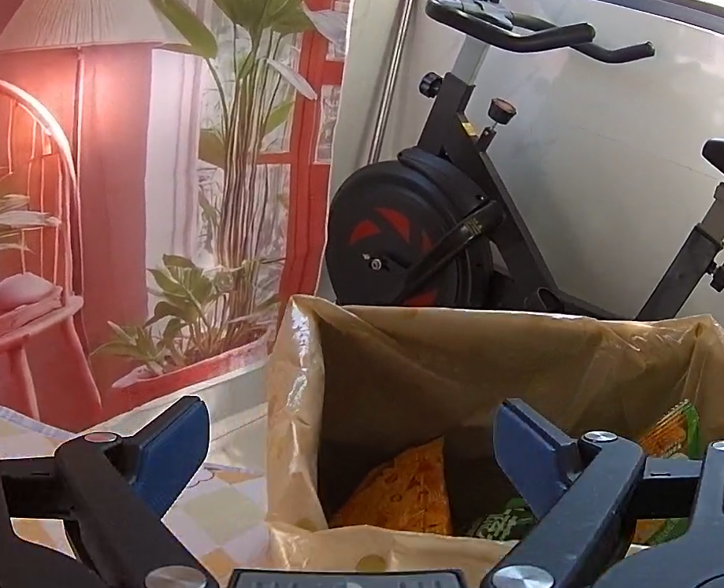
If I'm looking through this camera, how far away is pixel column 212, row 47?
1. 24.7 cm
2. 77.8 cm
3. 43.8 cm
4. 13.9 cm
2

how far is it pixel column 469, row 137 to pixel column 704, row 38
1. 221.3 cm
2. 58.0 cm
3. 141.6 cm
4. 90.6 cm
2

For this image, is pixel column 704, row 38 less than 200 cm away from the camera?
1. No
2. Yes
2

